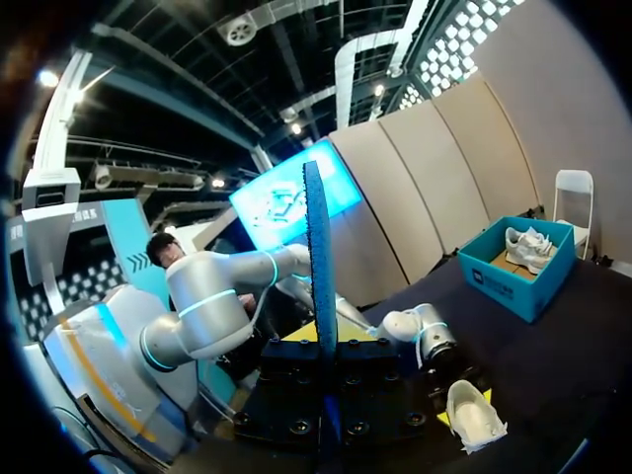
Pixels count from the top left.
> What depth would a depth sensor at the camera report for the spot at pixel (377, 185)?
1.93 m
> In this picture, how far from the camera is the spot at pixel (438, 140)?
1.95 m
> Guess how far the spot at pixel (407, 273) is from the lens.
2.04 m
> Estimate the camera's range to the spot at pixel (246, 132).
4.60 m
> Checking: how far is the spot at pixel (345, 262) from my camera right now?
2.07 m
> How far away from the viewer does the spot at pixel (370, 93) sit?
4.54 m
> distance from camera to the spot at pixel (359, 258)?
2.03 m
